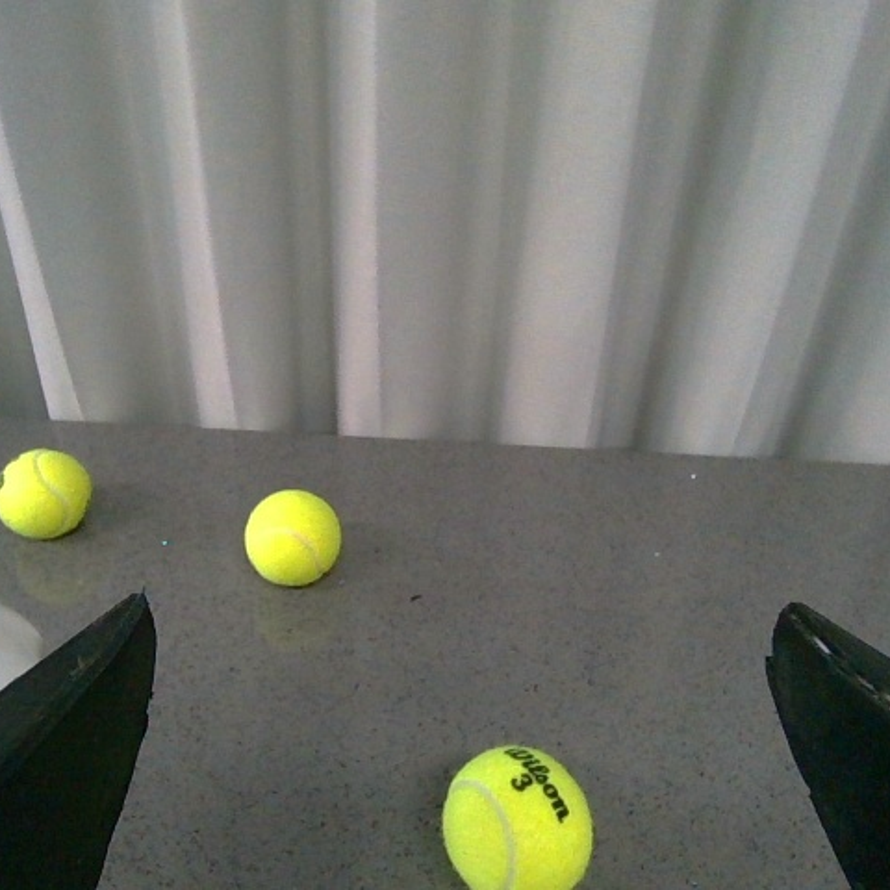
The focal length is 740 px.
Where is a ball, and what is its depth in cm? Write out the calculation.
Location: (514, 811)
Opposite edges: (444, 817), (590, 817)
Size in pixels = 590 − 444 = 146 px
True size ≈ 6.6 cm
Depth = focal length × true size ÷ size in pixels = 740 × 6.6 ÷ 146 = 33.5 cm
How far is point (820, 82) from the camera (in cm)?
55.3
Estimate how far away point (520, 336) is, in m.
0.687
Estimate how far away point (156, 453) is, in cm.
69.5
